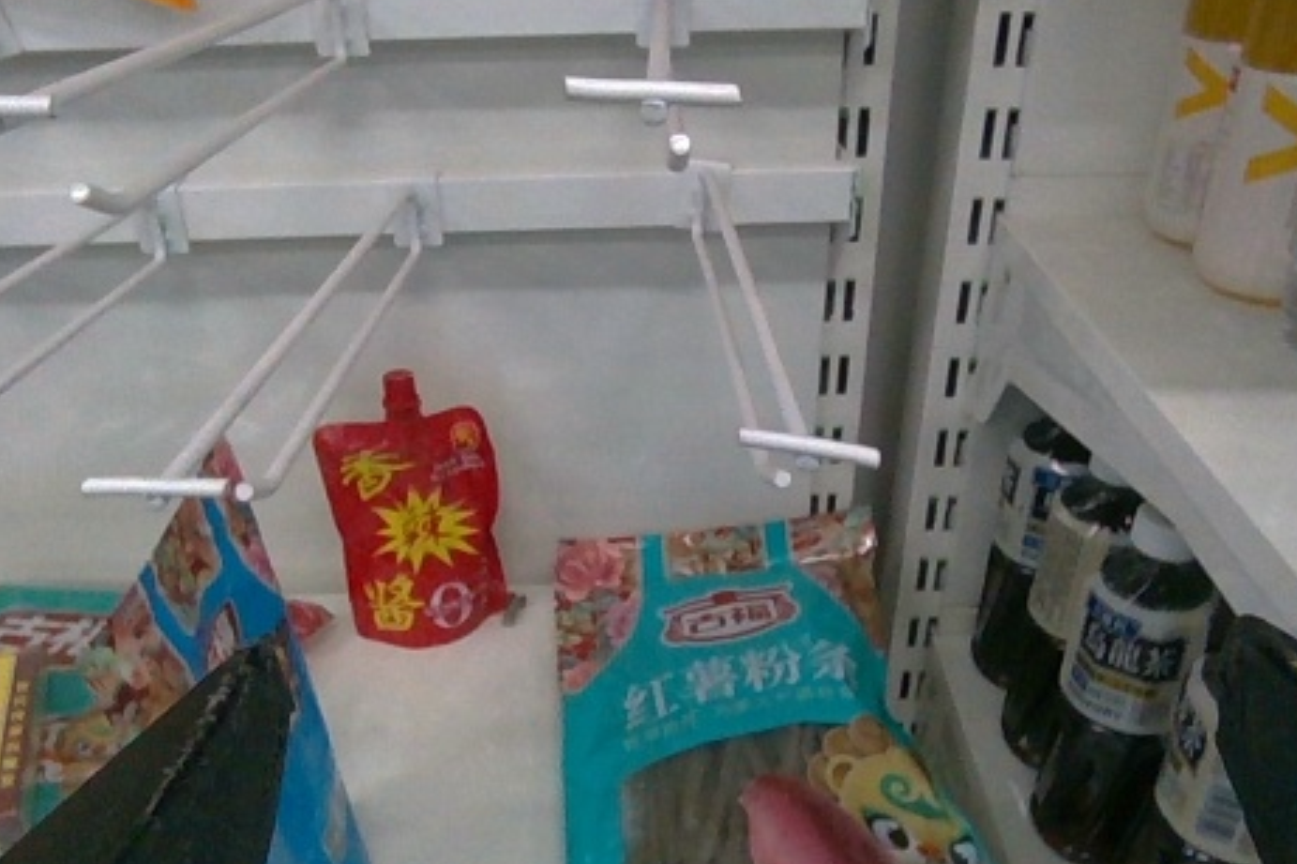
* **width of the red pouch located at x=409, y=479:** 9 centimetres
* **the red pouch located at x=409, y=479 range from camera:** 63 centimetres
